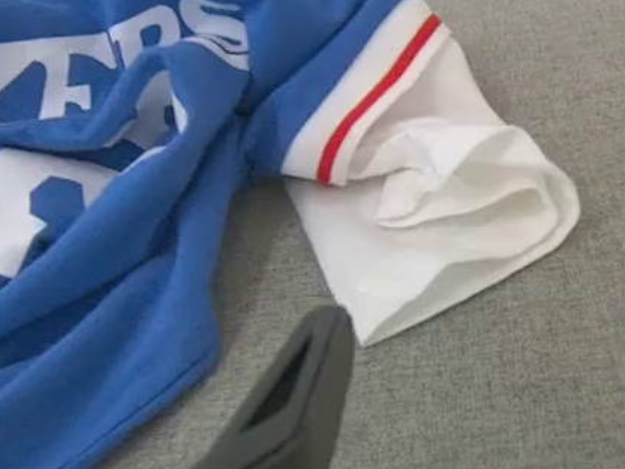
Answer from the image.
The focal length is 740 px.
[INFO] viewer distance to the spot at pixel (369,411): 0.190 metres
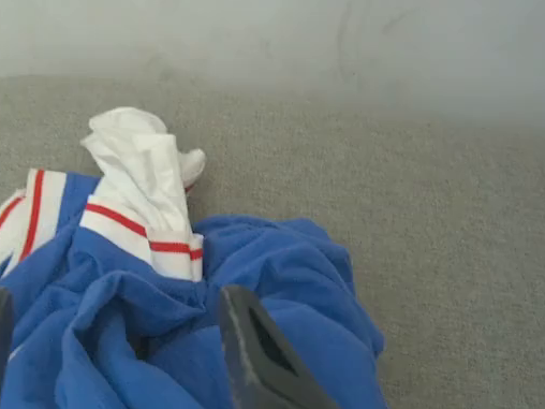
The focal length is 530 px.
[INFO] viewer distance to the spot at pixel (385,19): 0.449 metres
